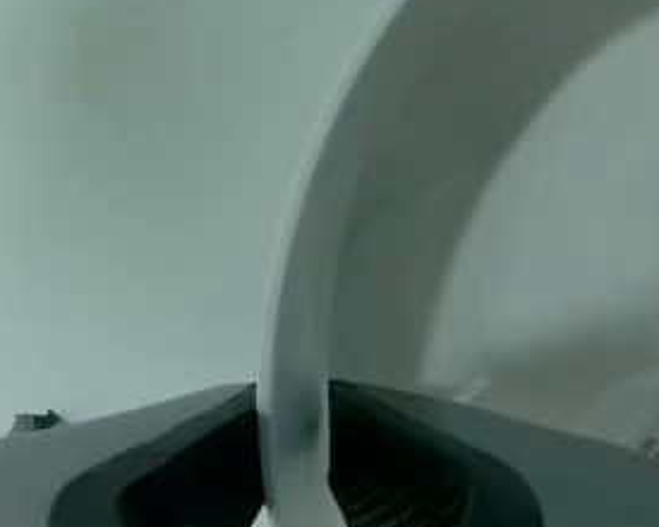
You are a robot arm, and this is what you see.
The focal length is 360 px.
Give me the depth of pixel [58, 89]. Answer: 0.186 m.
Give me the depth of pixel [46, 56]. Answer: 0.177 m.
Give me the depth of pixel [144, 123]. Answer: 0.193 m.
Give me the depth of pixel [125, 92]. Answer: 0.186 m.
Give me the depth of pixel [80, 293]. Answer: 0.246 m.
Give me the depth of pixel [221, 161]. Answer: 0.200 m.
